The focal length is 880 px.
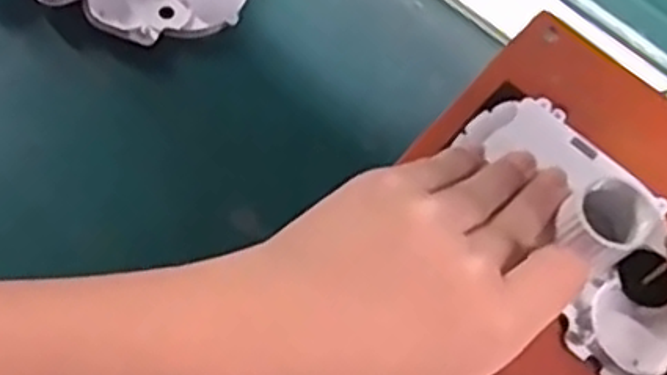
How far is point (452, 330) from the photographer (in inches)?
10.68

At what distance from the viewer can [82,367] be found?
0.896 ft

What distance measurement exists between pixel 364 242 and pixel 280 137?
15.4 centimetres

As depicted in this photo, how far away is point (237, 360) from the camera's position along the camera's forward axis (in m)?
0.271

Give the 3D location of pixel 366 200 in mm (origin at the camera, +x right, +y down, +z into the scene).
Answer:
(10, 4, 282)

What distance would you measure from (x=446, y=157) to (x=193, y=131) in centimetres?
13.9

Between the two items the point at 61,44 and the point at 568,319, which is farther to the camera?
the point at 61,44

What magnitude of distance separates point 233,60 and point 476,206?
157 millimetres

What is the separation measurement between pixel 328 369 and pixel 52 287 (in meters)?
0.092

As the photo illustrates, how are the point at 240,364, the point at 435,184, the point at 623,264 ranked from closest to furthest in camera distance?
the point at 240,364
the point at 435,184
the point at 623,264

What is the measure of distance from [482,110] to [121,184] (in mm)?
171

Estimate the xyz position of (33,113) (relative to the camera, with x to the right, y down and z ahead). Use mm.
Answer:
(-142, -35, 404)

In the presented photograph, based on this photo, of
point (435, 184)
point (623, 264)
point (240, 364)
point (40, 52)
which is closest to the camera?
point (240, 364)

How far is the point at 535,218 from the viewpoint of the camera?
0.330m

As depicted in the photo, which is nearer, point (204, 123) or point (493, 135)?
point (493, 135)

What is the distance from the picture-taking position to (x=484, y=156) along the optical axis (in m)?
0.341

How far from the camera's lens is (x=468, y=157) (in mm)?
336

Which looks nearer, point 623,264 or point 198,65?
point 623,264

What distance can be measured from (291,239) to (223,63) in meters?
0.157

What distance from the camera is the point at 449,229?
276 millimetres

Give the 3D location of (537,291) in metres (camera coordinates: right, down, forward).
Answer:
(0.062, 0.031, 0.286)

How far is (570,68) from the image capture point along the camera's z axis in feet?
1.207

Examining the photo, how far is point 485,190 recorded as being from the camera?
326 mm
